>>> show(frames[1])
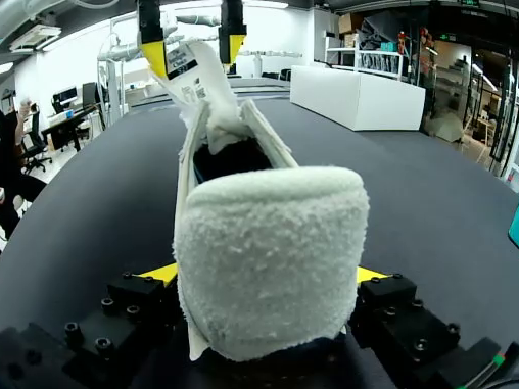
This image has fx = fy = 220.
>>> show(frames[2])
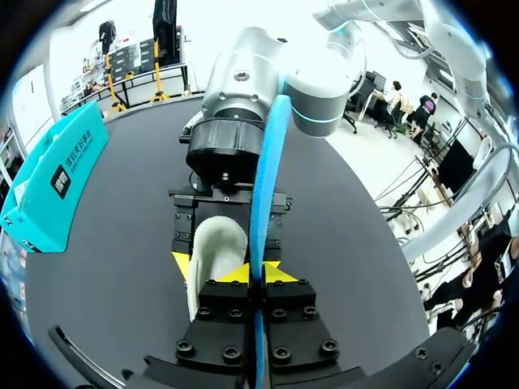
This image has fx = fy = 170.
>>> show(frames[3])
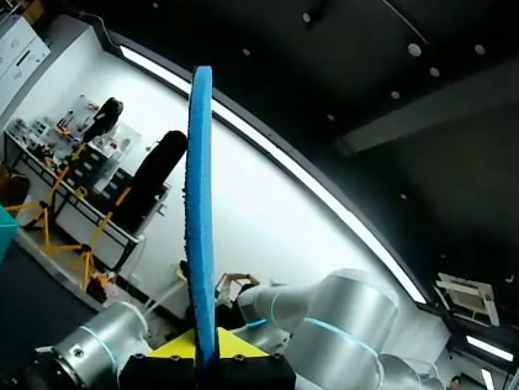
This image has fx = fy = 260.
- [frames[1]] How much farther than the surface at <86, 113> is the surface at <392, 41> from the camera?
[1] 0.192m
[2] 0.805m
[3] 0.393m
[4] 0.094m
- 2
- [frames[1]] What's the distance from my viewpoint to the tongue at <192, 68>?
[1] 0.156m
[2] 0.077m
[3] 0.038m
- 1
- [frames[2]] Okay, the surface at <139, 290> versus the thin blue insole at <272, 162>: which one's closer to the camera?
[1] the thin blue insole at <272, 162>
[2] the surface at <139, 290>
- 1
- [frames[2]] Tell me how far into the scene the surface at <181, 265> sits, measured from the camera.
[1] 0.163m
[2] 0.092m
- 1
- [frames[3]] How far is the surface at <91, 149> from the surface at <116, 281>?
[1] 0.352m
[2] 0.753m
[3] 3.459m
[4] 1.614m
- 4
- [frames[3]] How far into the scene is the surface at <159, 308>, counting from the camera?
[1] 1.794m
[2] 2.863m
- 2
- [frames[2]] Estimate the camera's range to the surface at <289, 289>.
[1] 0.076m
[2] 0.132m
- 1
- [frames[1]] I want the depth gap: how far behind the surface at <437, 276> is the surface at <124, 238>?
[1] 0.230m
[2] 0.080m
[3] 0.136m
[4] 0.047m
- 4
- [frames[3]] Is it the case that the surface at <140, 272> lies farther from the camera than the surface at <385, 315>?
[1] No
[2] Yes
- 2
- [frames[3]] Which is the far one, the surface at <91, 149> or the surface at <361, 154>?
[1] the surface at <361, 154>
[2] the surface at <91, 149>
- 1
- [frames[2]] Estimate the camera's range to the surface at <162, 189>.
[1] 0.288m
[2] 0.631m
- 1
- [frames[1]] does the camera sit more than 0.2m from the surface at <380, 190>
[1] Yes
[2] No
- 1
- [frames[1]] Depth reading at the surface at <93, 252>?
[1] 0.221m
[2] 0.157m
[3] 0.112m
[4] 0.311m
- 2
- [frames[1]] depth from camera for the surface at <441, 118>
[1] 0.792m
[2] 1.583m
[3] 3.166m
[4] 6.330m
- 3
